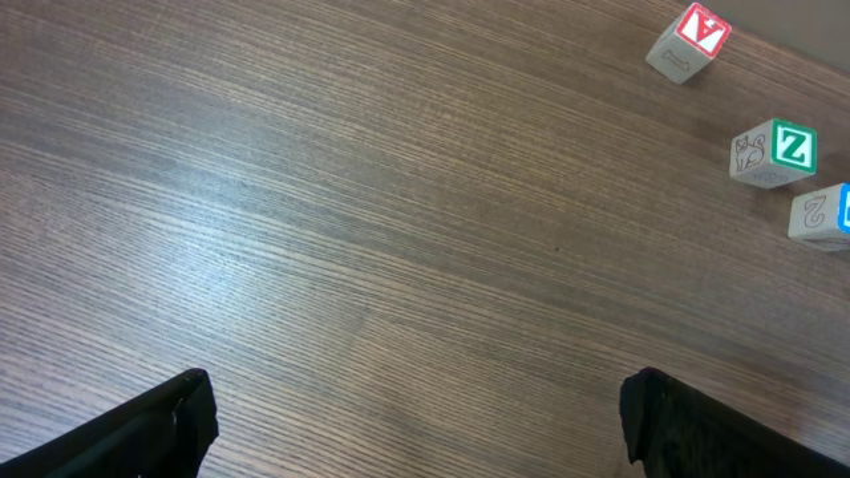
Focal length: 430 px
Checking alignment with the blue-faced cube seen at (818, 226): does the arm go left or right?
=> right
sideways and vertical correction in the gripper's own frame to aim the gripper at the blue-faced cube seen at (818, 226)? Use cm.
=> right: 23.9 cm and down: 3.4 cm
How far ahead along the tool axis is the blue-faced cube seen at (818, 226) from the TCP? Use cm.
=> 16.6 cm
